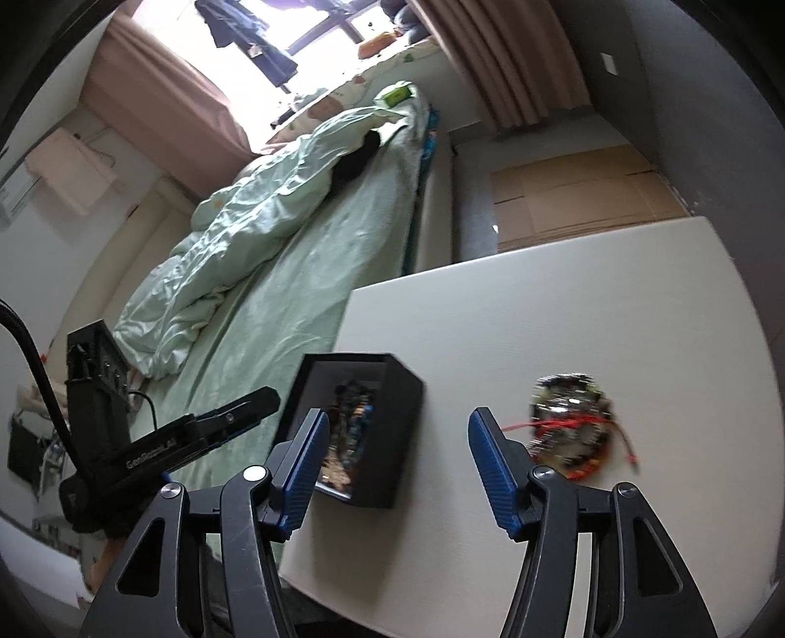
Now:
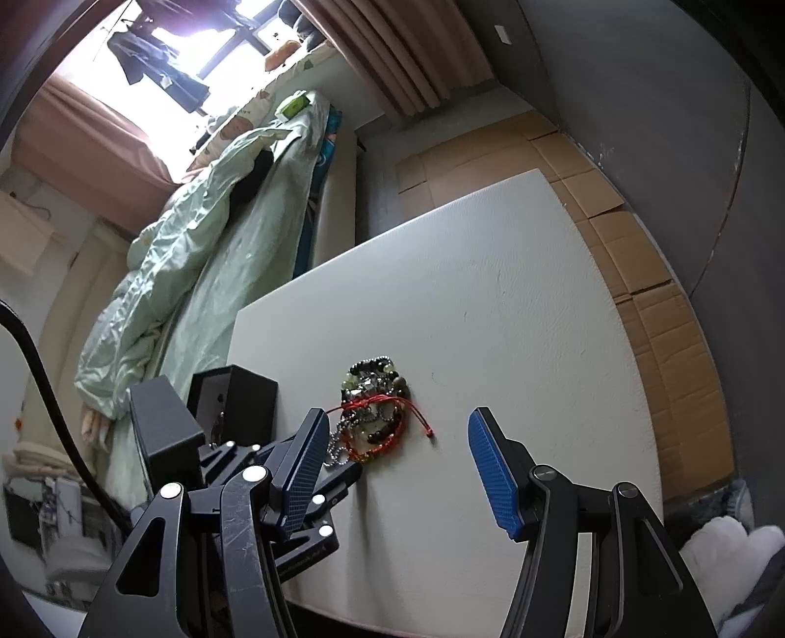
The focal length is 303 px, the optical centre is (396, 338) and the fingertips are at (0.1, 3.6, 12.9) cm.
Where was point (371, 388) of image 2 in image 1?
[578, 408]
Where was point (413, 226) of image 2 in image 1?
[579, 244]
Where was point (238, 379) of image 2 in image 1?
[395, 373]
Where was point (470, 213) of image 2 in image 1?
[643, 246]
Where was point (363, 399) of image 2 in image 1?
[568, 419]
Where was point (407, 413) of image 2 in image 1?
[611, 438]
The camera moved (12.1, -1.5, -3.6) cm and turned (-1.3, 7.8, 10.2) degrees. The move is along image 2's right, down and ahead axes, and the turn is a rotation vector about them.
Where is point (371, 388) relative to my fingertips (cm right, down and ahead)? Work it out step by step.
Match in image 1: (578, 408)
Lens distortion: too large to triangulate
Depth by eye ≈ 22.7 cm
Right of the camera = (x − centre x) × depth ÷ focal length = (371 − 396) × 22.7 ÷ 303 = -1.9 cm
Down from the camera = (y − centre y) × depth ÷ focal length = (388 − 338) × 22.7 ÷ 303 = 3.7 cm
From the fingertips = (right, down, depth) − fingertips = (-1.9, 3.7, 22.7) − (0.1, 3.6, 12.9) = (-2.0, 0.1, 9.8) cm
Between the fingers? no
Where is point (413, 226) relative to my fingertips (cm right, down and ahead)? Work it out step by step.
Match in image 1: (579, 244)
Lens distortion: too large to triangulate
Depth by eye ≈ 28.2 cm
Right of the camera ≈ 1.6 cm
Down from the camera ≈ -10.9 cm
From the fingertips = (right, down, depth) − fingertips = (1.6, -10.9, 28.2) − (0.1, 3.6, 12.9) = (1.5, -14.5, 15.3) cm
Between the fingers? no
